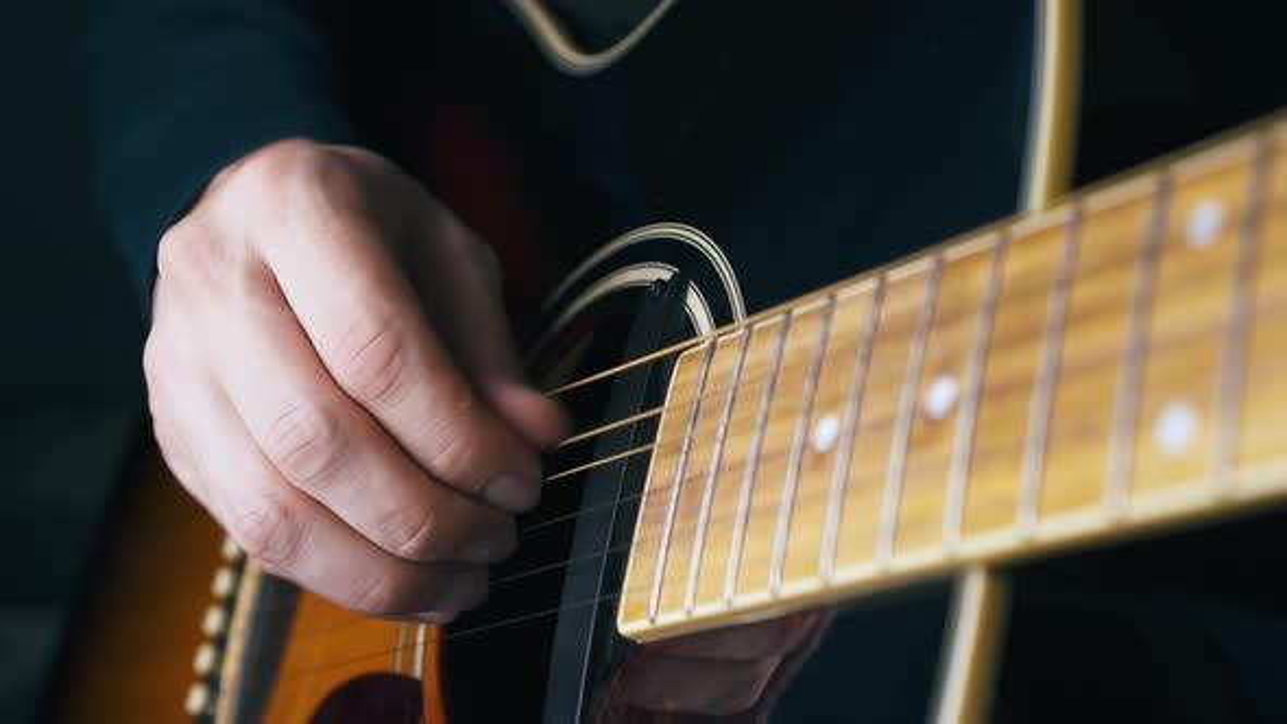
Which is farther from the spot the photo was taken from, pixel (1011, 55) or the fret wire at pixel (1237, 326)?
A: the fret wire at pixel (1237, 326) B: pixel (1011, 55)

B

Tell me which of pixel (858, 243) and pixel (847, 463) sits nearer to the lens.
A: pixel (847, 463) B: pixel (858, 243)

A

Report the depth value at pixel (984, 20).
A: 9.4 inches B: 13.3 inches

B

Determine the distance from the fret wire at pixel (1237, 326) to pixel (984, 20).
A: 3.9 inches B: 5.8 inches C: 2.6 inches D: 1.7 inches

A

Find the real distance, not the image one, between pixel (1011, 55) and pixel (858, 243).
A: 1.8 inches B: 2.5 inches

A

